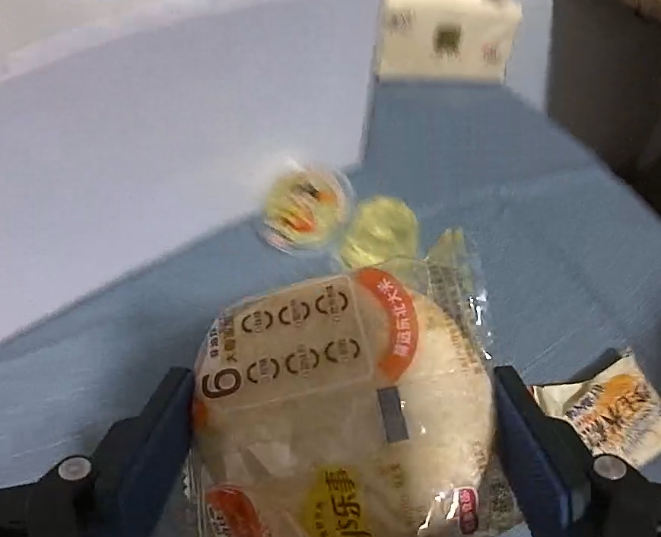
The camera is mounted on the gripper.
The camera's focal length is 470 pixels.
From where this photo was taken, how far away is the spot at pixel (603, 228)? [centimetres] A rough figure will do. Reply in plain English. Roughly 27 centimetres.
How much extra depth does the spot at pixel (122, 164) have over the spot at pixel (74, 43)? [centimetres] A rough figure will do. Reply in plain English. 5 centimetres behind.
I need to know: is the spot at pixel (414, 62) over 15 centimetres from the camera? Yes
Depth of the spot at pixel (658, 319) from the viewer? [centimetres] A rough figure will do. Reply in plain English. Somewhere near 22 centimetres.
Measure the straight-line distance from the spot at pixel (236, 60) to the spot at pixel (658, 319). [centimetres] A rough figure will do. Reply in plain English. Best guess: 26 centimetres.
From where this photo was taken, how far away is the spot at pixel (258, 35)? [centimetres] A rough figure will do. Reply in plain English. Roughly 17 centimetres.
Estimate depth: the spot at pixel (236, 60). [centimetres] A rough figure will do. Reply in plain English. The camera is 17 centimetres from the spot at pixel (236, 60).
